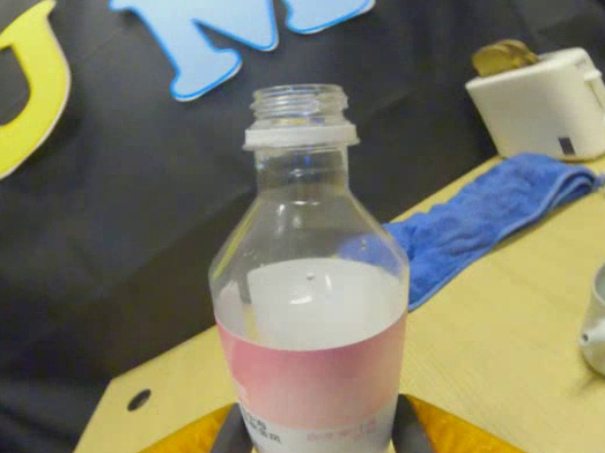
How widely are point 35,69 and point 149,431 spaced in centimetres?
69.6

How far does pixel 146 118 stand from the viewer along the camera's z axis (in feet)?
1.727

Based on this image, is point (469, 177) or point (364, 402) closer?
point (364, 402)

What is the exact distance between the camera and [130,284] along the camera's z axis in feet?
1.900

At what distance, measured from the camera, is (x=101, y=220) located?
0.549 m

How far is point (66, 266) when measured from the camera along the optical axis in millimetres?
554

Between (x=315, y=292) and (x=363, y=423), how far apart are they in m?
0.059

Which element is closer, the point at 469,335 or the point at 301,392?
the point at 301,392

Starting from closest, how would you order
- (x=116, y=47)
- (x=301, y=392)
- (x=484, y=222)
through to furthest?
1. (x=301, y=392)
2. (x=484, y=222)
3. (x=116, y=47)

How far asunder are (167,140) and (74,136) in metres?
0.167

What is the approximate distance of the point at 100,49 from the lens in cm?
48.6

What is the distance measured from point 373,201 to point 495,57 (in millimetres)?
338

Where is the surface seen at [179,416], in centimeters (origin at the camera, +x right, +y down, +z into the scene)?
(-16.5, 28.4, 41.2)

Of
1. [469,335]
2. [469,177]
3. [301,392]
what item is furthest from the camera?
[469,177]

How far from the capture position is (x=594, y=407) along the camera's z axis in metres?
0.145

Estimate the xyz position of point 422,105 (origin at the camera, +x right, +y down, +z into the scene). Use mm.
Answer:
(202, -235, 575)

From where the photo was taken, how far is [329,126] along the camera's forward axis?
0.100 m

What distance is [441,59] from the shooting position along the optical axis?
561 millimetres

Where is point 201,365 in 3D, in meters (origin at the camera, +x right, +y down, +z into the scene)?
(-0.156, 0.241, 0.516)

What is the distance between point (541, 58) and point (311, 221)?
580 millimetres

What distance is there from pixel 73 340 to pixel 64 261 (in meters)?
0.182

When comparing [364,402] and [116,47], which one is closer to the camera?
[364,402]

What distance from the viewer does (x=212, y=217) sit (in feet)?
1.890
